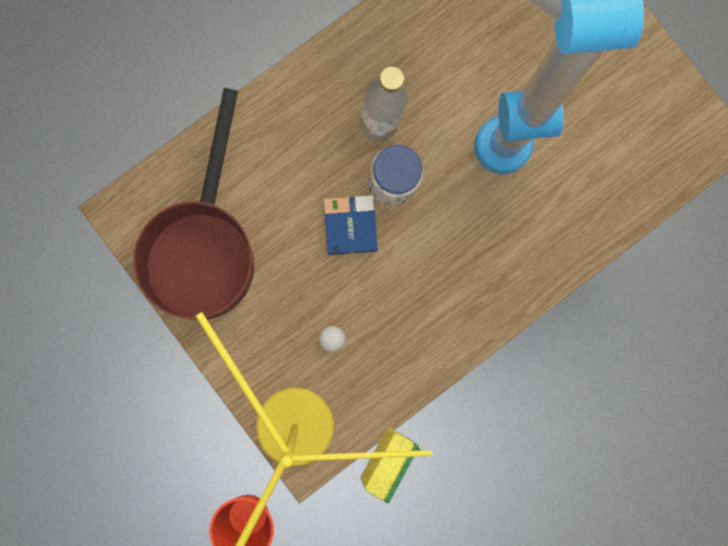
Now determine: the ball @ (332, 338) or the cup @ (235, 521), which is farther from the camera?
The ball
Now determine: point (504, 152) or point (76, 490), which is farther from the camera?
Point (76, 490)
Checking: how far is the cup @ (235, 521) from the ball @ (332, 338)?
0.37 m
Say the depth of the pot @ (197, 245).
1.42 m
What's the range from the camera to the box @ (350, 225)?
1.41 m
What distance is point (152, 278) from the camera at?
1.41 m
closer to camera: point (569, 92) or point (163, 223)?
Point (569, 92)
